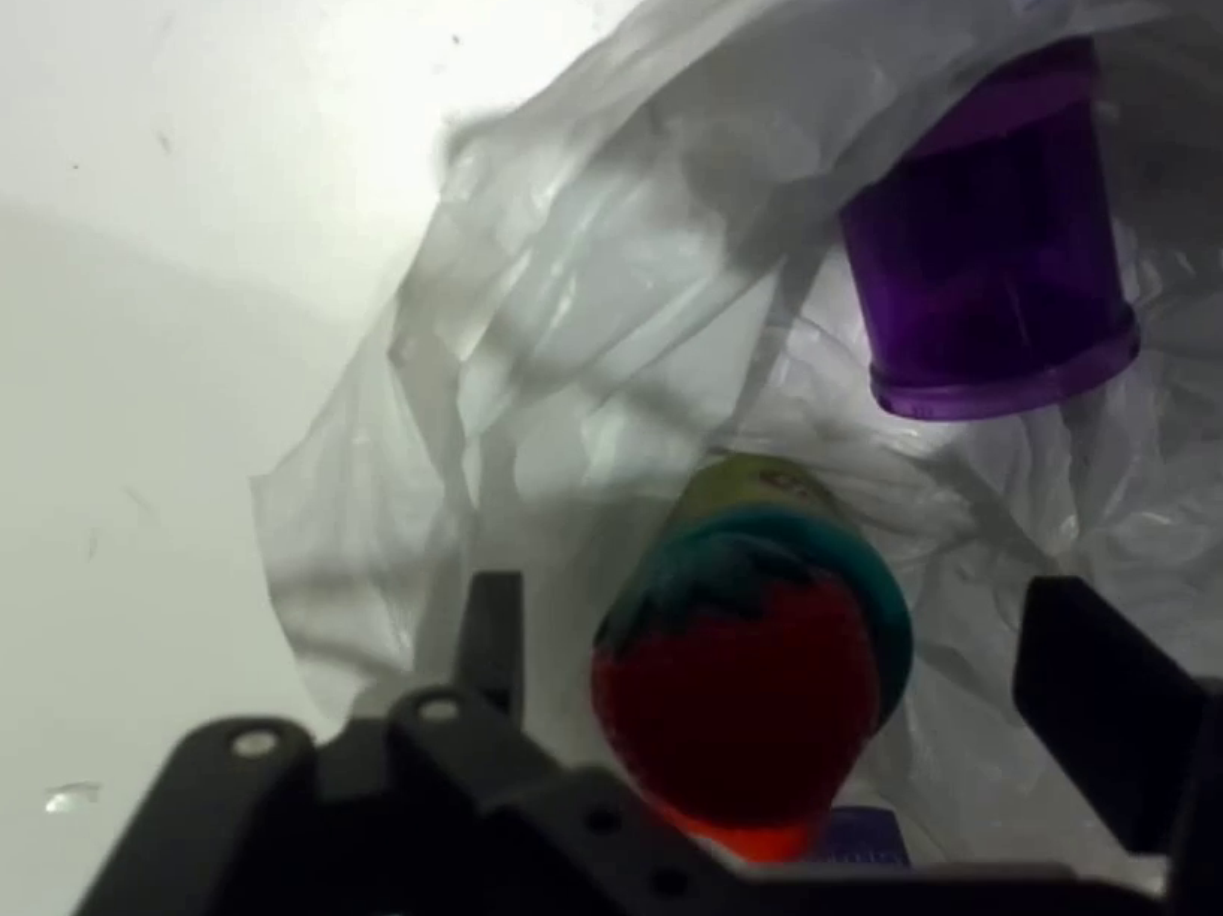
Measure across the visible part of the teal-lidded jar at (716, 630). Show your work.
Actual size ≈ 4.6 cm
Opposite edges: (630, 576), (876, 732)
Size in pixels = √((876 − 630)² + (732 − 576)²) = 291 px
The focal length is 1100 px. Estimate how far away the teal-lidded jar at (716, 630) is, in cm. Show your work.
Depth = focal length × actual size / size in pixels = 1100 × 4.6 / 291 = 17.4 cm
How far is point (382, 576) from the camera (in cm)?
16.9
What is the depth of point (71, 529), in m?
0.259
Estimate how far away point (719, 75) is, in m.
0.151
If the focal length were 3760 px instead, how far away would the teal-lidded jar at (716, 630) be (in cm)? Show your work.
Depth = focal length × actual size / size in pixels = 3760 × 4.6 / 291 = 59.4 cm
